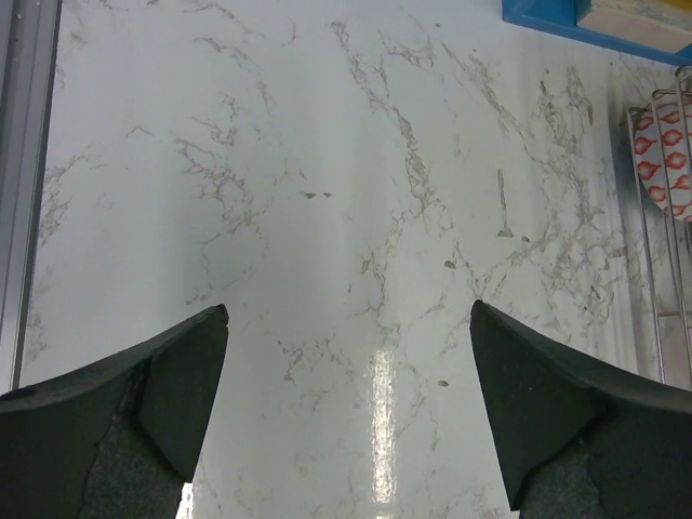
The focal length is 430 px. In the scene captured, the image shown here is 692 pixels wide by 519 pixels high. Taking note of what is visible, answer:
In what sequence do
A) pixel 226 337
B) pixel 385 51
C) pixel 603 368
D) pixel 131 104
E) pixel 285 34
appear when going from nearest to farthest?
1. pixel 603 368
2. pixel 226 337
3. pixel 131 104
4. pixel 285 34
5. pixel 385 51

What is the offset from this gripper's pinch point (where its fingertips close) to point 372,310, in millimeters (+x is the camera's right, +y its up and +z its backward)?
(17, -19, -172)

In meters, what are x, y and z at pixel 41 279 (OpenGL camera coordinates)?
(-0.193, -0.012, -0.261)

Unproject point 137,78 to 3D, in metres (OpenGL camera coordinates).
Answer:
(-0.149, 0.127, -0.292)

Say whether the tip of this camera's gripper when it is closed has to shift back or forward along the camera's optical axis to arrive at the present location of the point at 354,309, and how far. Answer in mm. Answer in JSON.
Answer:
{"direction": "forward", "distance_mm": 168}

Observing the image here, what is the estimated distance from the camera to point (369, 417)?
0.310m

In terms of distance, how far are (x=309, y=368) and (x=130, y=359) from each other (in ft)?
0.705

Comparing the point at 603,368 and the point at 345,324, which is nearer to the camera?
the point at 603,368

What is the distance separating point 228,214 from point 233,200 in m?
0.011

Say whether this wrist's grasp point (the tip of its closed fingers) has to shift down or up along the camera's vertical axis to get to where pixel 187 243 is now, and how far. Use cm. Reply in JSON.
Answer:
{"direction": "up", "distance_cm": 3.0}

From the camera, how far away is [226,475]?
0.912ft

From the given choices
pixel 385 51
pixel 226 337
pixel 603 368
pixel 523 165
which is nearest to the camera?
pixel 603 368

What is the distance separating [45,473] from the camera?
6.3 centimetres

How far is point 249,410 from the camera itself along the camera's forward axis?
11.30 inches

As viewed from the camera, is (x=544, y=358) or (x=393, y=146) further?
(x=393, y=146)

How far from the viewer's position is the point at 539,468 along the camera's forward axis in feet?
0.312

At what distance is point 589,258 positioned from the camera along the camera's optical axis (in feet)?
1.275

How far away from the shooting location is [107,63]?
28.8 centimetres

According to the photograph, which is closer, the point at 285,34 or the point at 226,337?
the point at 226,337

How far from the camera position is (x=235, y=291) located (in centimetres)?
29.4

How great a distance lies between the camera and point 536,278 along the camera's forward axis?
0.368 metres

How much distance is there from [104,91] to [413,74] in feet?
0.774

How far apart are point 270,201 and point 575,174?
286mm

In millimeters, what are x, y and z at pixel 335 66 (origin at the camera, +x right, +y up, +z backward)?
(-13, 155, -337)

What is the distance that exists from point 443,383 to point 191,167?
247mm

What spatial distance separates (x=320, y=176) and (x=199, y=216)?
9.3cm

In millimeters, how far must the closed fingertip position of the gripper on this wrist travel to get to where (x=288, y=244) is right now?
168
